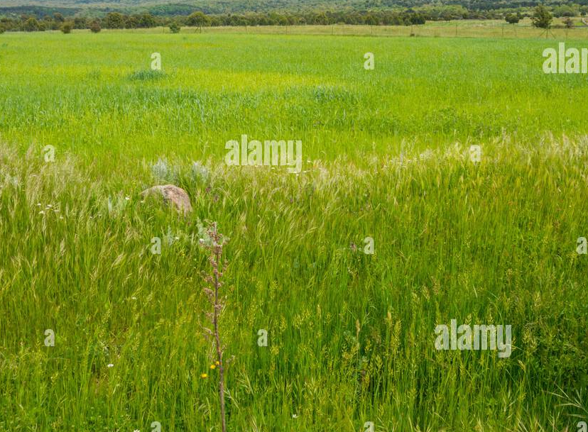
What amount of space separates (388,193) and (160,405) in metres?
4.48

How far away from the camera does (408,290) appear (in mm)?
4799

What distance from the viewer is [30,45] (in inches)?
1944

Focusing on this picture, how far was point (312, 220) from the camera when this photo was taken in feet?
19.7

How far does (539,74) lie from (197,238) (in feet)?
79.5

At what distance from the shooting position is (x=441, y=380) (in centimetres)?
367

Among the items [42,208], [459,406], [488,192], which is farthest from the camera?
[488,192]

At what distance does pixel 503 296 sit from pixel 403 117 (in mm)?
11025

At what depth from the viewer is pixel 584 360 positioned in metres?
3.97

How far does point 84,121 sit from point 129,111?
5.29 feet

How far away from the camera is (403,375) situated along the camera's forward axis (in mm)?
3685

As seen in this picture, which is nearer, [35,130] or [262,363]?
[262,363]

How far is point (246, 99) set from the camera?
679 inches

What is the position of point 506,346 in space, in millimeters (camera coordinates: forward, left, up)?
(4050, -1454, -892)

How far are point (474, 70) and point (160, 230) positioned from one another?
24.8 meters

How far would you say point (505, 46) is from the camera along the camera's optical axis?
48233mm

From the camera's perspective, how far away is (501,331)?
4220mm

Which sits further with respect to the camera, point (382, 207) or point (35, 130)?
point (35, 130)

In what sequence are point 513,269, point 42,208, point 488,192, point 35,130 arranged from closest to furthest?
point 513,269
point 42,208
point 488,192
point 35,130

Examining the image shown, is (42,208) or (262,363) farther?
(42,208)

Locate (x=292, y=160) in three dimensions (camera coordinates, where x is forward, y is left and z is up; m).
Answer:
(9.70, 0.04, 0.95)

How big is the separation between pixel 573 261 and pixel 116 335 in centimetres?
410

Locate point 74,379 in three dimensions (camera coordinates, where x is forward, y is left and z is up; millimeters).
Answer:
(3381, 1311, -971)
